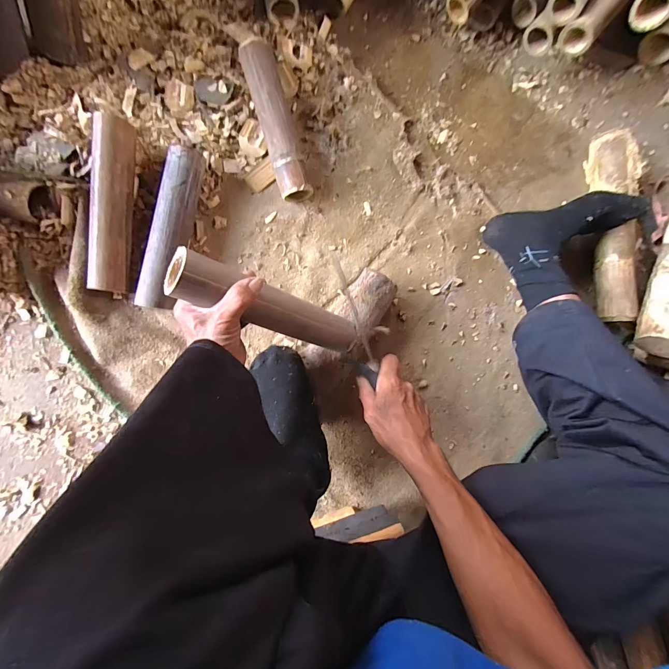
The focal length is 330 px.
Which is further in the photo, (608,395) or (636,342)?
(636,342)

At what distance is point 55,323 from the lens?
1.754 ft

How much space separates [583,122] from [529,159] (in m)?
0.139

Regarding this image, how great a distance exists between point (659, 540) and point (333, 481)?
0.414m

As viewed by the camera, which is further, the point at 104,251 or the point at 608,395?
the point at 104,251

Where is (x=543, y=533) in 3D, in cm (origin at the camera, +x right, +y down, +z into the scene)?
(24.5, 23.4, 38.3)

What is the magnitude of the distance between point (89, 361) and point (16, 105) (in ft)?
1.454

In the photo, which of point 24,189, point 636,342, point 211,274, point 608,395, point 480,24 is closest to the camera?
point 211,274

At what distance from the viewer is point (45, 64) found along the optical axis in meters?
0.545

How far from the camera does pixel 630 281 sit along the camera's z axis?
0.571 m

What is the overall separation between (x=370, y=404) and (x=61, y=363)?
518mm

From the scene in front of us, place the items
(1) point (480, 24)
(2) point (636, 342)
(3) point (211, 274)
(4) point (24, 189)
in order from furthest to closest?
(1) point (480, 24)
(2) point (636, 342)
(4) point (24, 189)
(3) point (211, 274)

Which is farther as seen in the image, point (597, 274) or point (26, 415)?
point (597, 274)

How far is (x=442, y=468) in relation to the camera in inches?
15.29

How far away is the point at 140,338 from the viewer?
0.545 m

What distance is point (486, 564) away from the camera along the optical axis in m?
0.329

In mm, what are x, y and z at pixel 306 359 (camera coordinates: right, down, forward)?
(-46, 40, 529)

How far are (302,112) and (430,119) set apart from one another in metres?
0.244

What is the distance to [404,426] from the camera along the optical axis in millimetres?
416

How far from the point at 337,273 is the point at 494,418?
39.6cm

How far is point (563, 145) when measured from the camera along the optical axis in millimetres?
654

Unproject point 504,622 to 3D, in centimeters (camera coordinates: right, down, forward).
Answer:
(15.9, 26.9, 30.4)

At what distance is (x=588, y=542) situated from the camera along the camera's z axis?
0.353 metres
